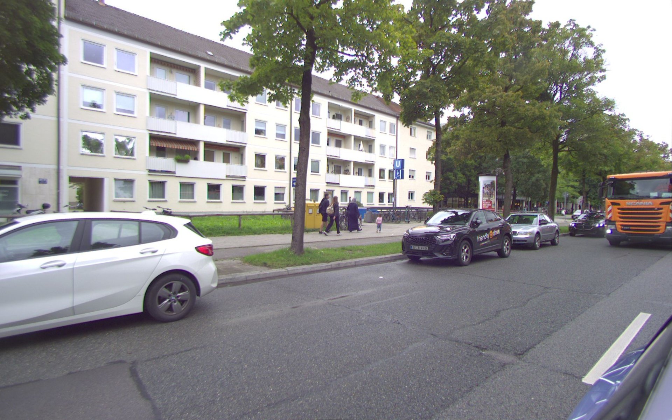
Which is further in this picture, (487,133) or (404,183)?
(404,183)

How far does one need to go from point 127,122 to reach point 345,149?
2173cm

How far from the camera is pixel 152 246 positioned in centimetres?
459

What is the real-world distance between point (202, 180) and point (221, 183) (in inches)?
65.8

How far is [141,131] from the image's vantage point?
25.4 m

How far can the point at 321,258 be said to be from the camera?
925 cm

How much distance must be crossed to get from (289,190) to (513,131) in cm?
2160

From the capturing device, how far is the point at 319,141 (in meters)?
37.4

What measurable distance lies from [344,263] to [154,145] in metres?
23.7

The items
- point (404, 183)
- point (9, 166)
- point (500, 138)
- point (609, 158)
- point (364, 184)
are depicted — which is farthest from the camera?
point (404, 183)

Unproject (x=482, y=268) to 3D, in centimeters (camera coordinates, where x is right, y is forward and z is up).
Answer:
(385, 887, -153)

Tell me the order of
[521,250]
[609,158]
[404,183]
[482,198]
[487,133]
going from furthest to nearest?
1. [404,183]
2. [482,198]
3. [609,158]
4. [487,133]
5. [521,250]

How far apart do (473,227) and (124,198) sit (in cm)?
2411

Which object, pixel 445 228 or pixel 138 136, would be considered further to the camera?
pixel 138 136

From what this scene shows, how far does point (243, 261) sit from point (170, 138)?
2299 centimetres

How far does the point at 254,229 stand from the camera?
1474cm

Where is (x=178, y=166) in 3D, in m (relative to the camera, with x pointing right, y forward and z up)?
(-11.93, 27.04, 2.95)

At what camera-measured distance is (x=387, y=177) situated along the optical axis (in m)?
44.5

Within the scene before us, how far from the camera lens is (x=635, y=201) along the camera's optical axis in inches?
548

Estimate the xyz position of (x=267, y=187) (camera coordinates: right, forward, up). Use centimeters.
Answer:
(-599, 3266, 167)

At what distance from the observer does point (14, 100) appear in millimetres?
12448

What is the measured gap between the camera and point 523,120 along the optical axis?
19.4 m

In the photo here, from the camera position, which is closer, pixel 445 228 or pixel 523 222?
pixel 445 228
